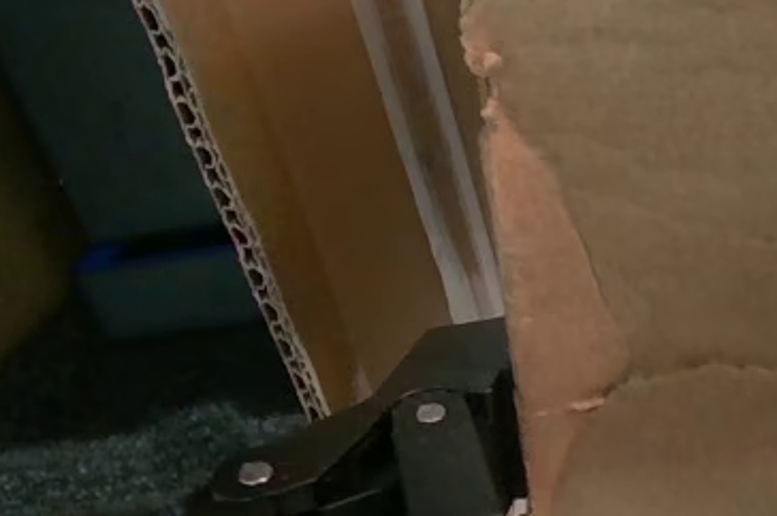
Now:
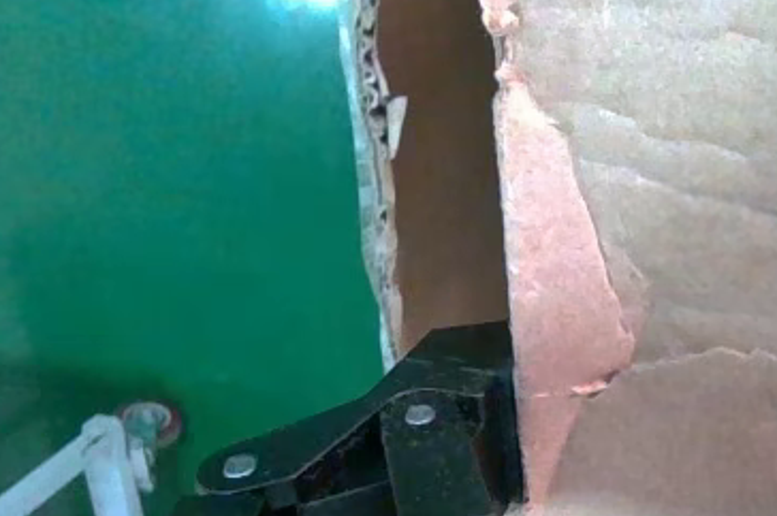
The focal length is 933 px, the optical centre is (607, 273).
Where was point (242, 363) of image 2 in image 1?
hidden
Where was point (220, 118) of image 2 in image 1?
out of view
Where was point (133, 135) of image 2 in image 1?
out of view
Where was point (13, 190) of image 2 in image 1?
out of view
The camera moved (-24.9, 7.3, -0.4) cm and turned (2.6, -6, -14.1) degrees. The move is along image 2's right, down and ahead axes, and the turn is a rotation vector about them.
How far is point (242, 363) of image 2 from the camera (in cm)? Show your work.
In image 1: hidden, so can't triangulate
Depth by eye ~ 157.0 cm
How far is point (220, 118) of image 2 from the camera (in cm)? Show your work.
In image 1: out of view, so can't triangulate
Depth by eye ~ 135.3 cm
